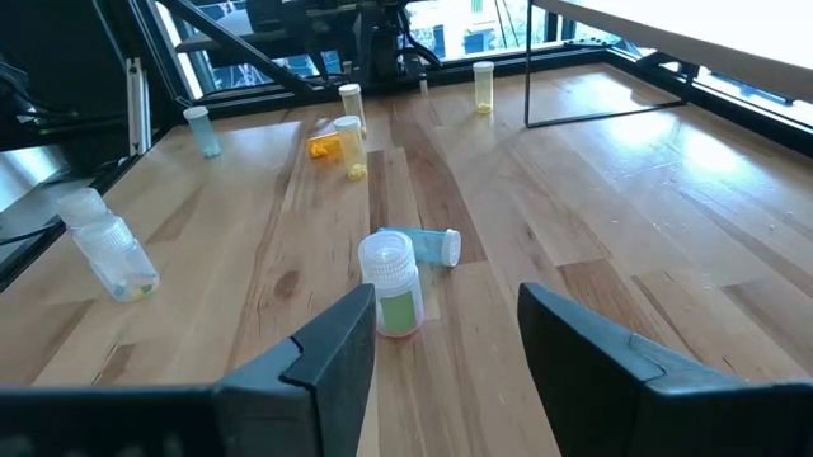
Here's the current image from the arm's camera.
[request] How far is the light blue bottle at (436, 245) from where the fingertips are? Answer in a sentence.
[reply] The separation between the fingertips and the light blue bottle at (436, 245) measures 19.2 centimetres.
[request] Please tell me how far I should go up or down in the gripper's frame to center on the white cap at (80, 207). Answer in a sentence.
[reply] In the gripper's own frame, the vertical correction needed to align with the white cap at (80, 207) is 4.4 centimetres down.
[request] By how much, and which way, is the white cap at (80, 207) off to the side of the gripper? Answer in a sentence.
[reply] To be in line with the white cap at (80, 207), the fingertips should slide 28.4 centimetres left.
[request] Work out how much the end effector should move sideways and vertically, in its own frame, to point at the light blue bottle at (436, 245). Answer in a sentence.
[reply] The alignment correction needed for the light blue bottle at (436, 245) in gripper coordinates is 0.5 centimetres right and 6.1 centimetres down.
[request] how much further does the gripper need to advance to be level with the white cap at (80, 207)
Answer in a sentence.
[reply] The fingertips would draw even with the white cap at (80, 207) after a forward move of 22.1 centimetres.
